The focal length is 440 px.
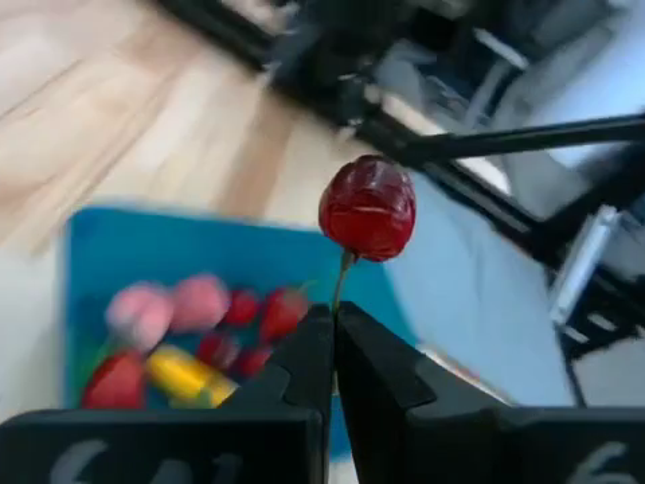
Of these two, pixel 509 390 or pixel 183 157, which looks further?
pixel 509 390

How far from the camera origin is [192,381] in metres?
0.21

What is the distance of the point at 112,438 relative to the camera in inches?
1.34

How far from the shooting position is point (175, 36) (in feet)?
1.38

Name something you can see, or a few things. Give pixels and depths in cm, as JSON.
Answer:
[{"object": "dark red cherry", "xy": [368, 207], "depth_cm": 10.3}]

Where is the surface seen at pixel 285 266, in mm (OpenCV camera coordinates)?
(-24, 15, 270)

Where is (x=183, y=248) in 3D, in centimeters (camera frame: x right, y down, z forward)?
(-7.4, 0.3, 22.5)

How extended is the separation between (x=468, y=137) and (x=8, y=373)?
1.618 feet

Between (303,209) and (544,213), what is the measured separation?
1.251 ft

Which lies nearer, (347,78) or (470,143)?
(347,78)

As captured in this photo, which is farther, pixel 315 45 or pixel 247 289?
pixel 315 45

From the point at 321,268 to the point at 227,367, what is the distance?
0.285 ft

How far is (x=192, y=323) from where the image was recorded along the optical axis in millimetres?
235

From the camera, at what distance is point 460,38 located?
29.3 centimetres

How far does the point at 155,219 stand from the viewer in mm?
203

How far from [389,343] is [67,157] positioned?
26.9cm

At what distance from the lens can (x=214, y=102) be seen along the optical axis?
0.39m

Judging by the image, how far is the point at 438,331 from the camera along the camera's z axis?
0.38m
